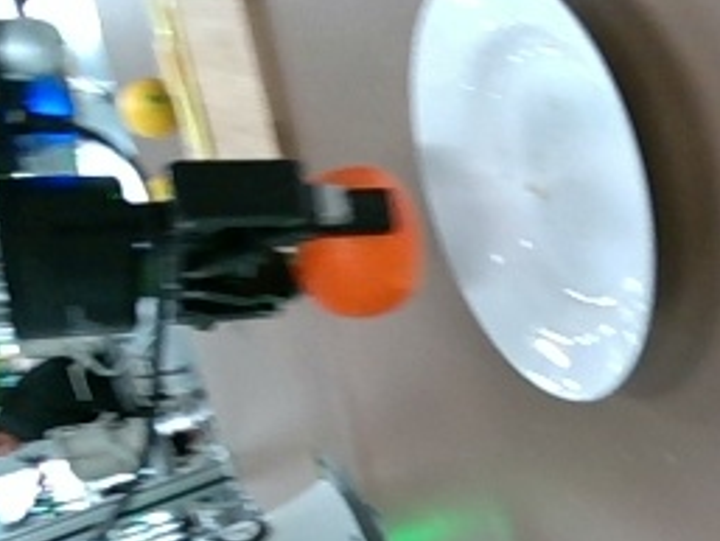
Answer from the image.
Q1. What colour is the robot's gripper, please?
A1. Mostly black

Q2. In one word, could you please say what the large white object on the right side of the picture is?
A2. Plate

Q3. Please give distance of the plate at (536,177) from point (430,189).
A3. Around 8.9 centimetres.

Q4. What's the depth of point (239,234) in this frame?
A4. Its depth is about 56.7 centimetres.

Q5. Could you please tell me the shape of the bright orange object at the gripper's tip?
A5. It is round, like a ball.

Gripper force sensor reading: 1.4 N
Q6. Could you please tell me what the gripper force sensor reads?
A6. 1.4 N

